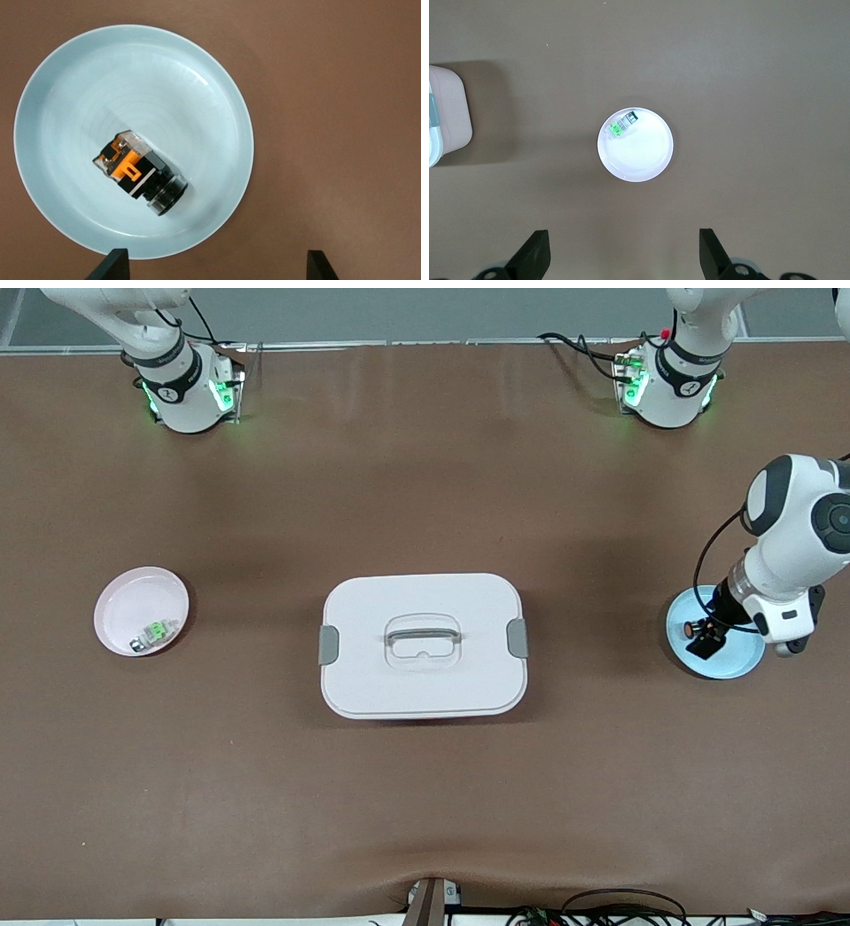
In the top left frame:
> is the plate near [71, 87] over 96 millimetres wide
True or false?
True
